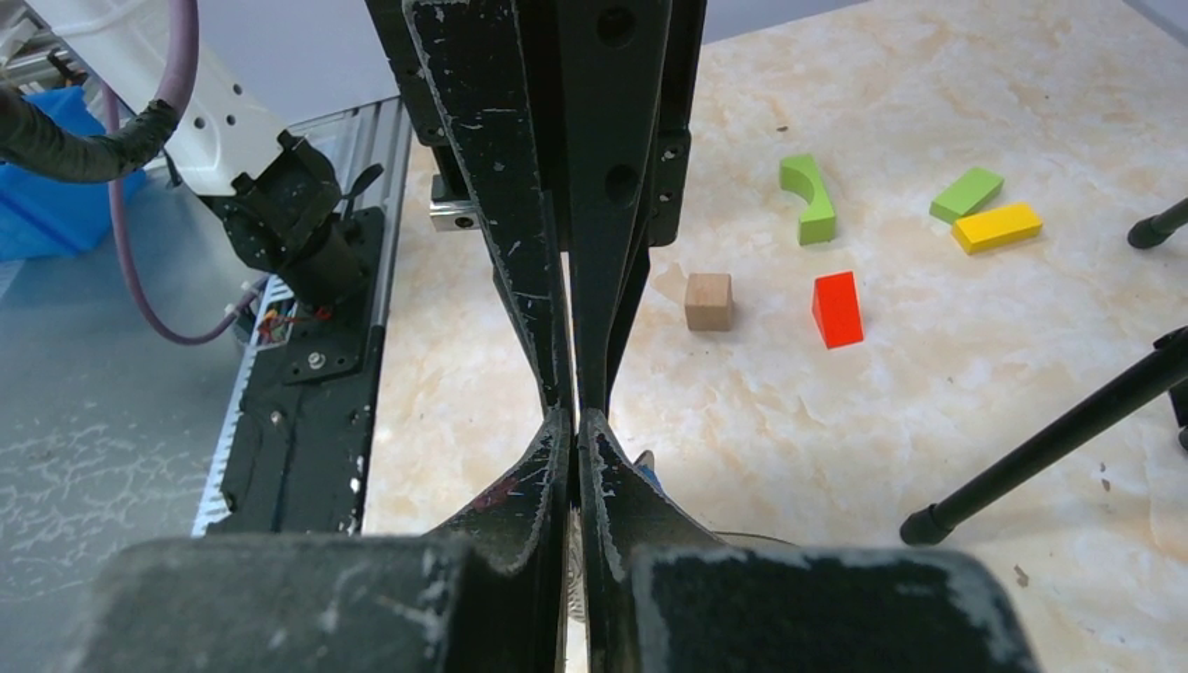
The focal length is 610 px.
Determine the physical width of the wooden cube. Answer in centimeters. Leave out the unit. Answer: 3.3
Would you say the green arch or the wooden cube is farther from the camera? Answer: green arch
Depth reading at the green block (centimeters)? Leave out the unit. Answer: 44.6
